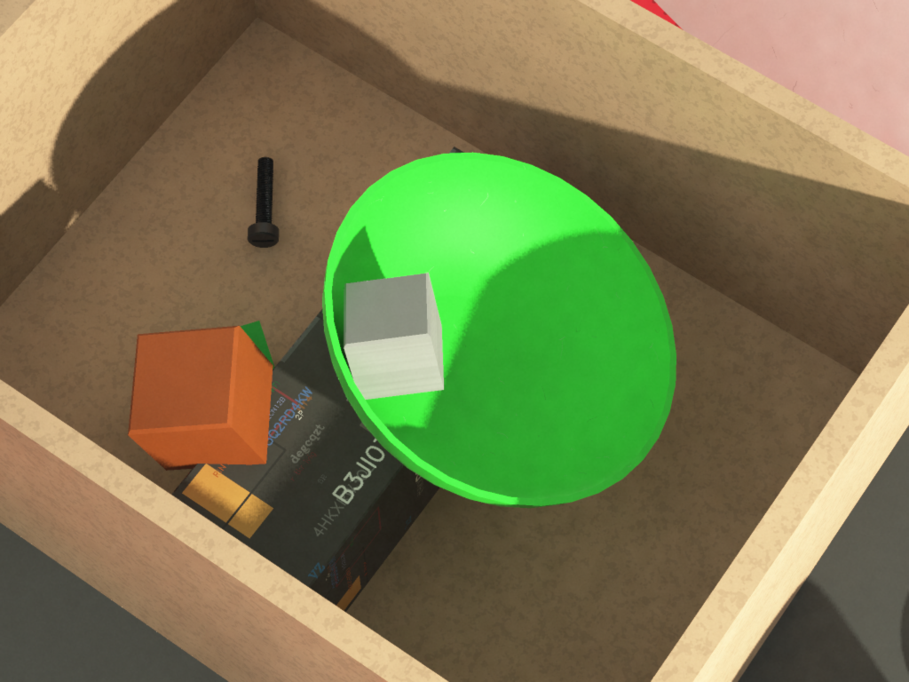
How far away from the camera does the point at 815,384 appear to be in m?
1.030

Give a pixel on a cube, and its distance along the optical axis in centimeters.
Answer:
(393, 336), 86.5 centimeters

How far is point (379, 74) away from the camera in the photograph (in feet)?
3.579

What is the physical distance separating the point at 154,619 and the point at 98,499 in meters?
0.129

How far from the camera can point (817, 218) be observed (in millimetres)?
946

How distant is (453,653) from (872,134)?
2.846 ft

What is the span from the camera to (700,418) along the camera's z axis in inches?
40.26

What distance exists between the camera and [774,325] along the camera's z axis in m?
1.044

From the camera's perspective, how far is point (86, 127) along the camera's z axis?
3.377 ft

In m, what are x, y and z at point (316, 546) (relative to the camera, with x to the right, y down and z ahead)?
(-0.058, 0.086, 0.915)

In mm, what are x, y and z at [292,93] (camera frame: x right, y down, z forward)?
(-81, -124, 1104)

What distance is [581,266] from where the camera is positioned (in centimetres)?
96.0

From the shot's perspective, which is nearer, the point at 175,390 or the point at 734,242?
the point at 175,390

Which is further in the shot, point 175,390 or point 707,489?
point 707,489

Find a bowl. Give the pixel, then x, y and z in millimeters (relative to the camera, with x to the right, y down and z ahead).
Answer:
(511, 330), at (25, -4, 955)

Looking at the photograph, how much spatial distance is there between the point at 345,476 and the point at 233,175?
0.217 m

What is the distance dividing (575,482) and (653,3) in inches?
41.72

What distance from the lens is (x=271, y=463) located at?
932 millimetres
